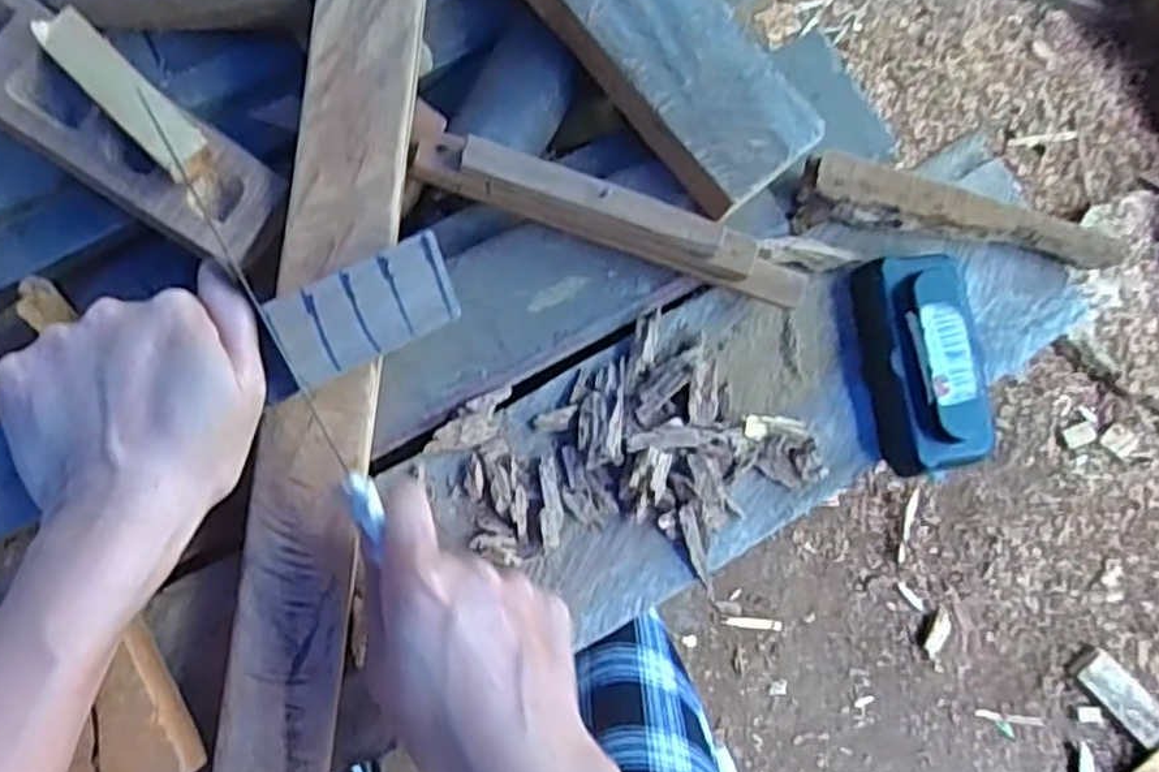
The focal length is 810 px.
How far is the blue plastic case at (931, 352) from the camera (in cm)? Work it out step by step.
Edge pixels: (897, 257), (942, 471)
Actual size ≈ 10.5 cm
Apparent size = √((942 - 897)² + (471 - 257)²) = 219 px
Distance = focal length · actual size / apparent size = 810 · 10.5 / 219 = 38.8 cm
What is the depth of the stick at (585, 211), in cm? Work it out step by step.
Edge pixels: (415, 146), (805, 283)
Actual size ≈ 19.2 cm
Apparent size = √((805 - 415)² + (283 - 146)²) = 413 px
Distance = focal length · actual size / apparent size = 810 · 19.2 / 413 = 37.7 cm
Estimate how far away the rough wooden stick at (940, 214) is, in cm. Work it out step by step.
Edge pixels: (797, 197), (1123, 246)
Actual size ≈ 16.4 cm
Apparent size = √((1123 - 797)² + (246 - 197)²) = 330 px
Distance = focal length · actual size / apparent size = 810 · 16.4 / 330 = 40.3 cm
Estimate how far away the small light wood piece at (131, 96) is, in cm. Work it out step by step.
Edge pixels: (45, 19), (207, 177)
Actual size ≈ 10.5 cm
Apparent size = √((207 - 45)² + (177 - 19)²) = 226 px
Distance = focal length · actual size / apparent size = 810 · 10.5 / 226 = 37.6 cm
